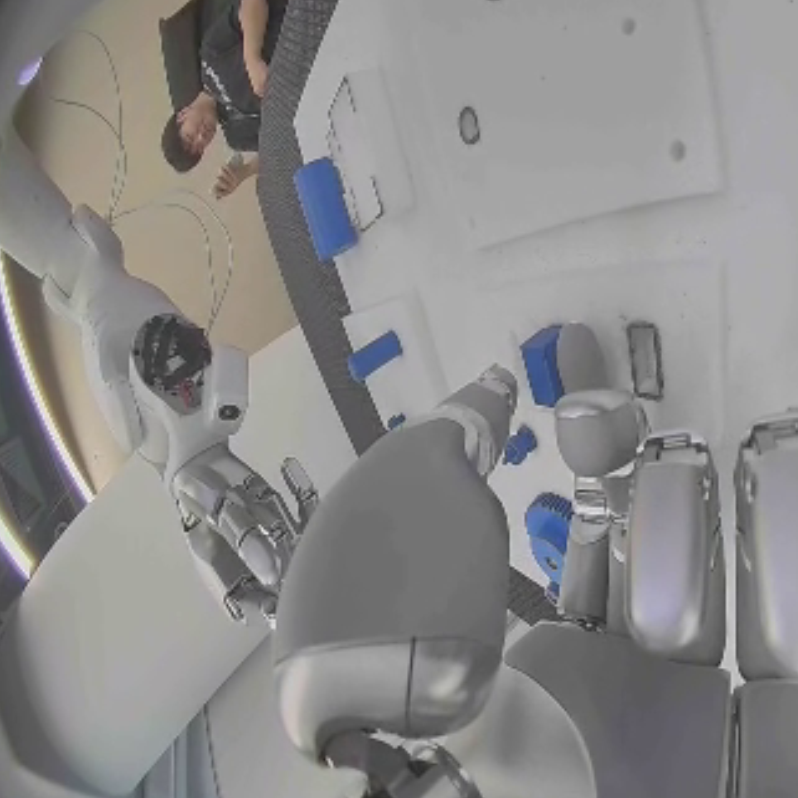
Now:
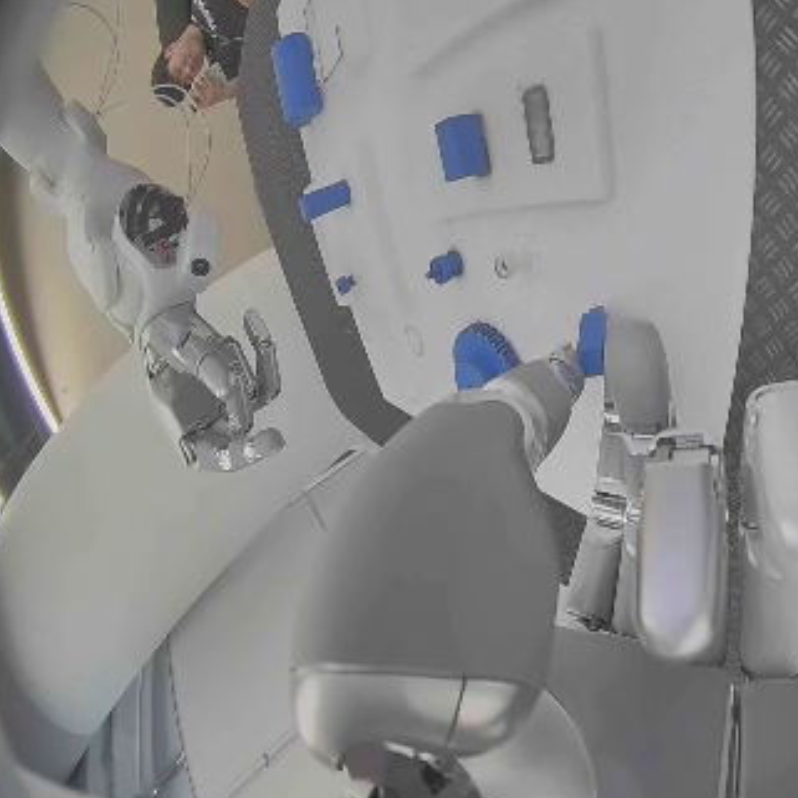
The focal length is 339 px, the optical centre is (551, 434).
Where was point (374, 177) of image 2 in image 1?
[428, 336]
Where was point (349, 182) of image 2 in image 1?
[398, 335]
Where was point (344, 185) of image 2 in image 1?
[392, 336]
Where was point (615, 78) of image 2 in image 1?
[737, 329]
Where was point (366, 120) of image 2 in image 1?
[415, 275]
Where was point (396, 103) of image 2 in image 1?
[454, 271]
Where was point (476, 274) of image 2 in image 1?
[553, 463]
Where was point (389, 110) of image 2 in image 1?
[444, 275]
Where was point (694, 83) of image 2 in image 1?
out of view
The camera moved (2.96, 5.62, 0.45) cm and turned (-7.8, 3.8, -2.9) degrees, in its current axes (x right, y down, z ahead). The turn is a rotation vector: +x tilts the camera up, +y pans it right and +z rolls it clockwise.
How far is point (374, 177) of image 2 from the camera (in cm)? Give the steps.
Same point in image 1: (428, 336)
Lens distortion: too large to triangulate
Estimated depth ≈ 18.0 cm
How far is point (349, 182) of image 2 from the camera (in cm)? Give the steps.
Same point in image 1: (398, 335)
Lens distortion: too large to triangulate
Estimated depth ≈ 19.1 cm
